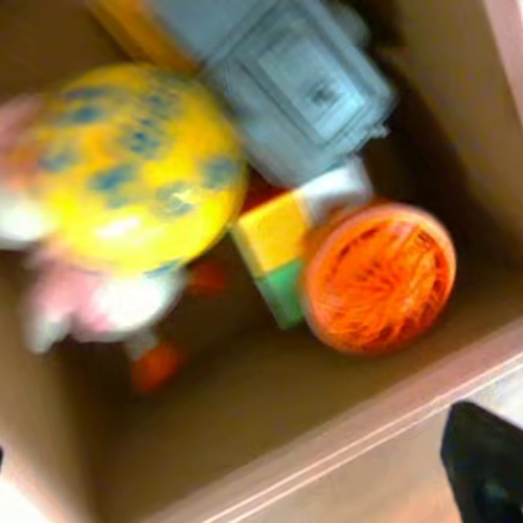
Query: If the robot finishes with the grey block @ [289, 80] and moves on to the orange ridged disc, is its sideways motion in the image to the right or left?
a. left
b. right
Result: b
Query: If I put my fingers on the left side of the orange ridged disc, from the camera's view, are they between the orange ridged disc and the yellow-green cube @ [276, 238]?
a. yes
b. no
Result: a
